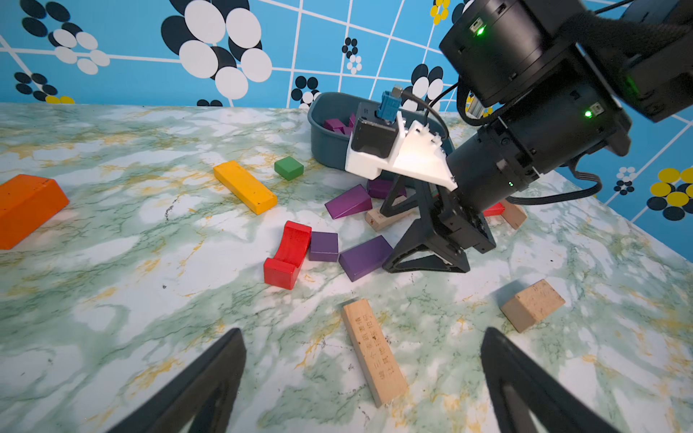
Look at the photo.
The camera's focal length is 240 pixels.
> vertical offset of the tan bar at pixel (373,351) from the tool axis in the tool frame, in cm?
For the arm to point straight at the tan bar at pixel (373,351), its up/down shift in the tool frame is 10.8 cm down.
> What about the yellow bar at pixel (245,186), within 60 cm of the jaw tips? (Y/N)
Y
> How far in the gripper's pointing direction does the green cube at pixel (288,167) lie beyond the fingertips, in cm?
The green cube at pixel (288,167): 27.4 cm.
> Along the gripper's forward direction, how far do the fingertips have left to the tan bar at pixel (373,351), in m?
0.066 m forward.
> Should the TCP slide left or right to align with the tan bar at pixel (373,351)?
Looks like right.
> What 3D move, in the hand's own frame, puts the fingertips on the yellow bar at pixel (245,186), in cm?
Shift 14.2 cm to the left, 3.2 cm down and 22.0 cm forward.
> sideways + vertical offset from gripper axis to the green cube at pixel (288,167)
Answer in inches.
The alignment correction needed for the green cube at pixel (288,167) in the gripper's own frame is 4.0 in to the left and 1.1 in down.
